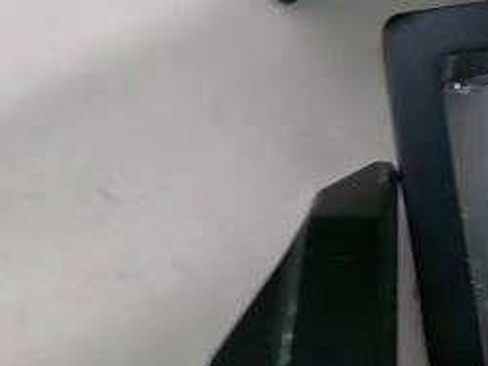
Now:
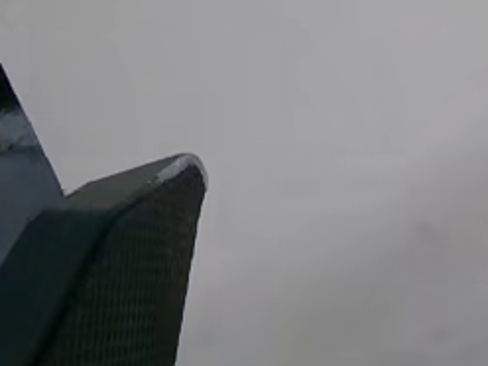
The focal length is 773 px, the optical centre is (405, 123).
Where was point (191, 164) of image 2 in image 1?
on the gripper
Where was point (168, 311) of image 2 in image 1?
on the gripper
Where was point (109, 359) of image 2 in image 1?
on the gripper
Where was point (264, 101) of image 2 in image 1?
out of view
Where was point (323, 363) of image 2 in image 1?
out of view
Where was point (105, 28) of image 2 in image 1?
out of view
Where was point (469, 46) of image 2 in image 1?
out of view
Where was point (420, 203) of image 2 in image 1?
out of view
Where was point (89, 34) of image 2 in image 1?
out of view
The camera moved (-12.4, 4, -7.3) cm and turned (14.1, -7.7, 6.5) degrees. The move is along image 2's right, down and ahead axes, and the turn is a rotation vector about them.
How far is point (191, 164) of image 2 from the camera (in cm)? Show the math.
Same point in image 1: it moves with the camera, so can't triangulate
Depth: about 10.1 cm
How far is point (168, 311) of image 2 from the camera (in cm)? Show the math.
Same point in image 1: it moves with the camera, so can't triangulate
Depth: about 8.8 cm
